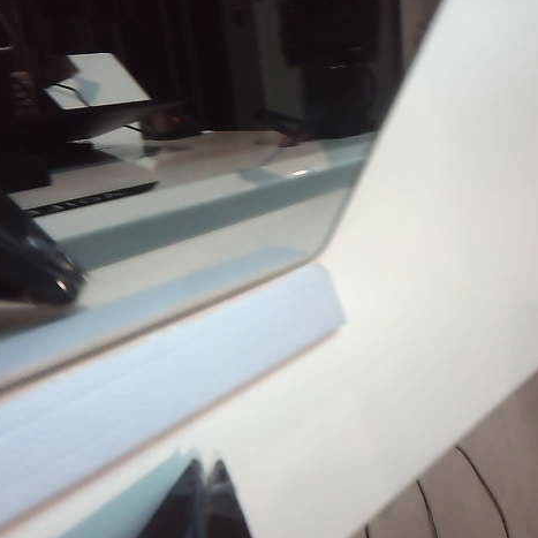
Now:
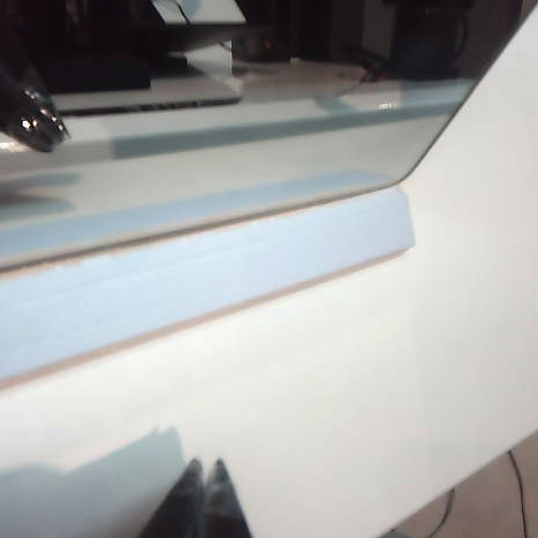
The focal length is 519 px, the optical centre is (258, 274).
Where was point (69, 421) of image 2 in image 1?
out of view
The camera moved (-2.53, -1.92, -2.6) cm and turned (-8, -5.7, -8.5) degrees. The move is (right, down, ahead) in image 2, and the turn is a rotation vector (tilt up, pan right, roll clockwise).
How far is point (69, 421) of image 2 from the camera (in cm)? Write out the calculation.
Match in image 1: out of view, so can't triangulate
Depth ≈ 12.4 cm
